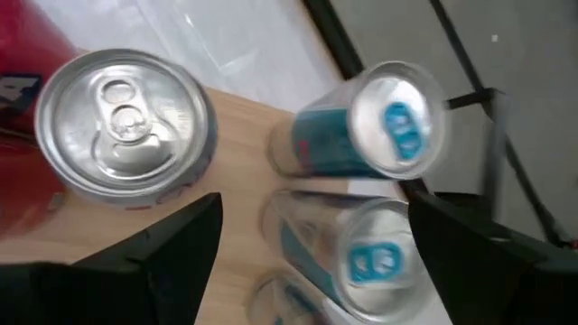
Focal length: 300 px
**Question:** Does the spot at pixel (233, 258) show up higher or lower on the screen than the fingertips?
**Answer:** Lower.

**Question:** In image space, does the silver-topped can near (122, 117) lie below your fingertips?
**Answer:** No.

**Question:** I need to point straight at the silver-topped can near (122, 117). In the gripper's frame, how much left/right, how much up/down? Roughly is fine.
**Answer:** Left: 7 cm; up: 3 cm.

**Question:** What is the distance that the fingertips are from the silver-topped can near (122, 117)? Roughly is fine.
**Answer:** 8 cm.

